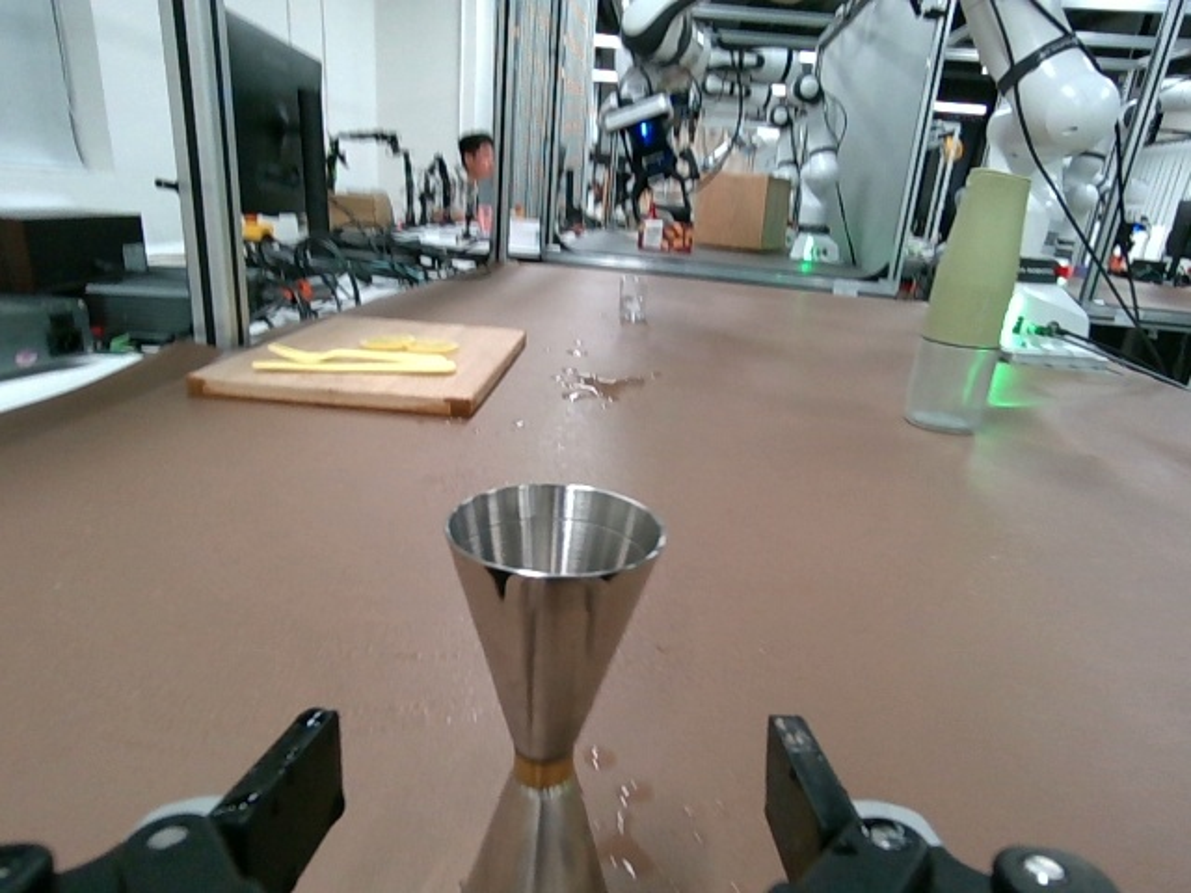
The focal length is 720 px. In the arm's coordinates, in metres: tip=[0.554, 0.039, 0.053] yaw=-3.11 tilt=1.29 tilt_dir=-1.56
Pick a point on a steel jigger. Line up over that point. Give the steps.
Steel jigger: at (555, 559)
Going straight down, the gripper lands at: (556, 727)
Offset right in the picture ≈ -0.004 m
Offset up in the picture ≈ 0.040 m
Picture right, in the arm's axes = (cos(yaw), sin(yaw)) = (cos(-3.11), sin(-3.11)) = (-1.000, -0.032)
Picture up, in the arm's axes = (-sin(yaw), cos(yaw)) = (0.032, -1.000)
Move = offset right × picture right + offset up × picture up = -0.004 × (-1.000, -0.032) + 0.040 × (0.032, -1.000) = (0.005, -0.040) m
Target = tip + move = (0.554, 0.039) + (0.005, -0.040) = (0.559, -0.001) m
Distance to move = √(0.005² + (-0.040)²) = 0.040 m
Already lined up (within 0.02 m)? 0.040 ≥ 0.02, so no
